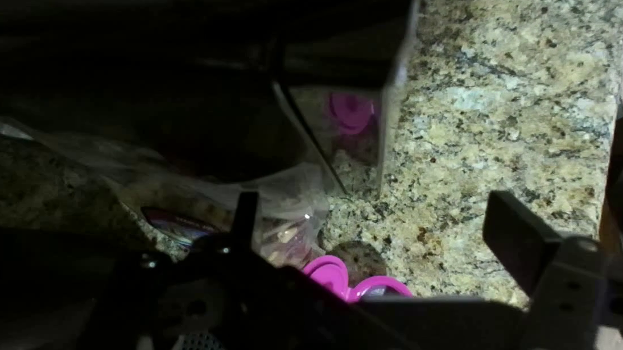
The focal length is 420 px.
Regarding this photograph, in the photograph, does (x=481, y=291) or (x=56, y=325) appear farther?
(x=481, y=291)

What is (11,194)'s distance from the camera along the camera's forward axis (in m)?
0.46

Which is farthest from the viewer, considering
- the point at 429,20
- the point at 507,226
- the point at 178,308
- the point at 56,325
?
the point at 429,20

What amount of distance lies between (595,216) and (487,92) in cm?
13.3

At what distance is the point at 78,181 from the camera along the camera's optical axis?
442 millimetres

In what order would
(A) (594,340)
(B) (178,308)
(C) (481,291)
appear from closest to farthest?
(A) (594,340) → (B) (178,308) → (C) (481,291)

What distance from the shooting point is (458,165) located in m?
0.37

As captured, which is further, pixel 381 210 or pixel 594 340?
pixel 381 210

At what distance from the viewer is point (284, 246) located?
260 millimetres

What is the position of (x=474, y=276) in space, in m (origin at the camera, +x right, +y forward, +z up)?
(0.137, 0.358, -0.086)

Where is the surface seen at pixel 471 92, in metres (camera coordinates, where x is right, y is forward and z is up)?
(0.145, 0.381, 0.075)

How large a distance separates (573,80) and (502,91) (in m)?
0.06

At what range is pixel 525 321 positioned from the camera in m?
0.08

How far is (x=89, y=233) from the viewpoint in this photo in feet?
1.42

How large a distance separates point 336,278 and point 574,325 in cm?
24.0

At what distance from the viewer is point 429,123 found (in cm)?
38.4

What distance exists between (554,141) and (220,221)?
29.1cm

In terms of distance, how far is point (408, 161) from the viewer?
15.04 inches

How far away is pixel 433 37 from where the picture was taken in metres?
0.40

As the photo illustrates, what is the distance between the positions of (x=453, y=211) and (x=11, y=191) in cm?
46.8

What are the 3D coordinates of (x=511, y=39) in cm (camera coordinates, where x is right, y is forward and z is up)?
(18.0, 38.2, 12.3)

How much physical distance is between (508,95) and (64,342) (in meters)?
0.38

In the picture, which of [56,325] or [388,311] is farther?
[56,325]
